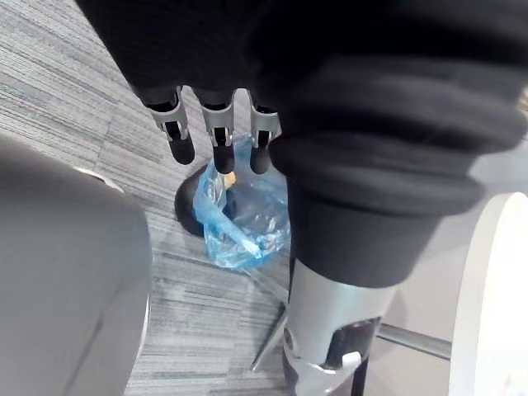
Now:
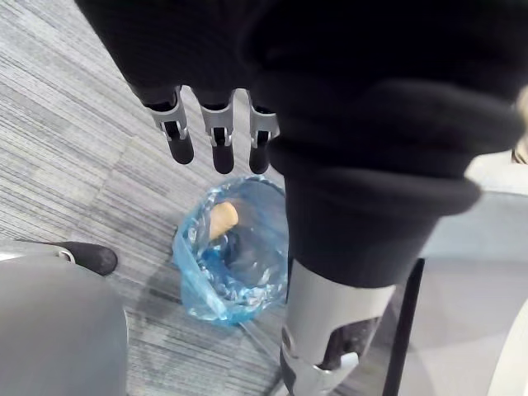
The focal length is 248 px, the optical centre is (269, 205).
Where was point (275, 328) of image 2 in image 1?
[276, 273]
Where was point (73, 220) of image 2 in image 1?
hidden
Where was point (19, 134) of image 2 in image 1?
[1, 113]
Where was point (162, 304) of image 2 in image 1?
[175, 265]
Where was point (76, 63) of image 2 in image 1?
[43, 27]
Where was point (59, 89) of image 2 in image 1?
[31, 58]
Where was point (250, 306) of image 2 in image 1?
[266, 249]
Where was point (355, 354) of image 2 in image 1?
on the gripper
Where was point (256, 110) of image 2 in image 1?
on the gripper
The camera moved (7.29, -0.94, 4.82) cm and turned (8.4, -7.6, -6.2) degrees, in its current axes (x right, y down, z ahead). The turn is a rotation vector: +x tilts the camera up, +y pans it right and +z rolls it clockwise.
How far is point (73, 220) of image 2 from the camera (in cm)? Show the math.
In image 1: hidden, so can't triangulate
Depth by eye ≈ 49.2 cm
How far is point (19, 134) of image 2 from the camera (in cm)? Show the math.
In image 1: (1, 113)
Lens distortion: too large to triangulate
Depth by eye ≈ 46.1 cm
